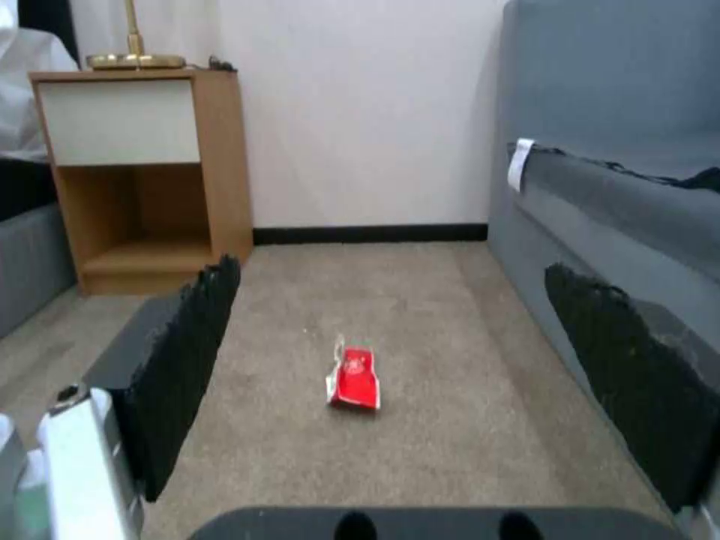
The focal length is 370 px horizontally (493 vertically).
As the crow flies, the red-and-white wrapper at pixel <355, 378> to the surface at <67, 202> is 0.853 m.
As for the red-and-white wrapper at pixel <355, 378> and the surface at <199, 64>, the farther away is the surface at <199, 64>.
In this photo, of the surface at <241, 409> and the surface at <184, 232>, the one closer to the camera is the surface at <241, 409>.
Looking through the camera, the surface at <134, 115> is about 0.870 m away.
Out of the surface at <661, 454> and the surface at <67, 202>, closest to the camera is the surface at <661, 454>.
From where the picture was taken, the surface at <223, 67> is about 1.079 m away.
The vector from the surface at <134, 115> to the surface at <223, 67> has a length of 0.303 m.
